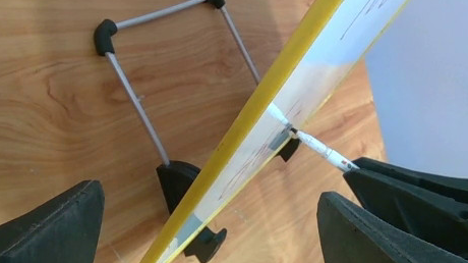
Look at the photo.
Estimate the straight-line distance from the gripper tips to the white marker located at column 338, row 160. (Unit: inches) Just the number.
7.8
